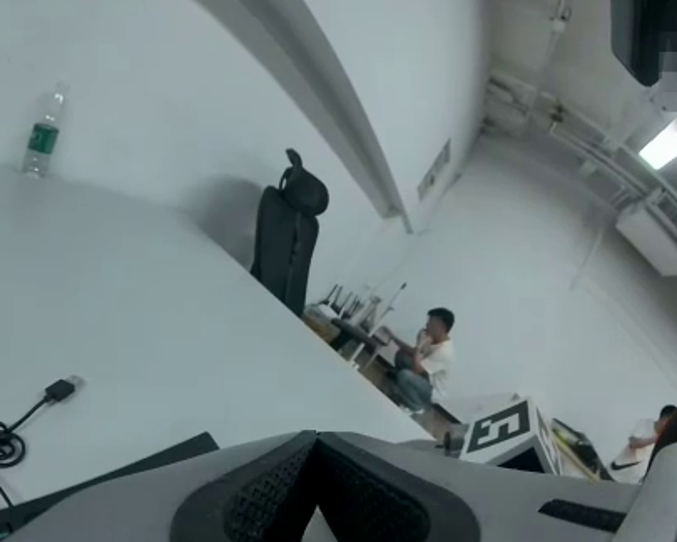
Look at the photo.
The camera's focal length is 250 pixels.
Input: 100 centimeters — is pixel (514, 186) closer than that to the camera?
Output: No
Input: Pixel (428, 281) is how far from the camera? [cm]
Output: About 281.6 centimeters from the camera.
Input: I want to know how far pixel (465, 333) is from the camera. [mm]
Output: I'd estimate 2597 millimeters.
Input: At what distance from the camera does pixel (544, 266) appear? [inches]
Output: Somewhere near 93.8 inches.
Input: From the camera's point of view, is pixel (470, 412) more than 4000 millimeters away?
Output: No
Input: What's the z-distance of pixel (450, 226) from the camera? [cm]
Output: Depth: 280.5 centimeters.
